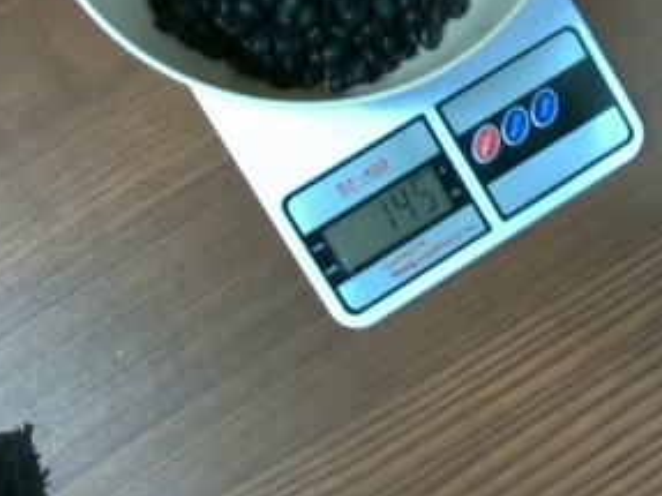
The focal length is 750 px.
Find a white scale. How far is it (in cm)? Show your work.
Location: (402, 185)
Edge pixels: (272, 217), (585, 25)
Size in the image = √((585 − 272)² + (217 − 25)²) = 367 px
True size ≈ 15.1 cm
Depth = focal length × true size ÷ size in the image = 750 × 15.1 ÷ 367 = 30.9 cm
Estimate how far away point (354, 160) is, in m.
0.300
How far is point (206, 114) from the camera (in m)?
0.320
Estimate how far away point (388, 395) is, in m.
0.318
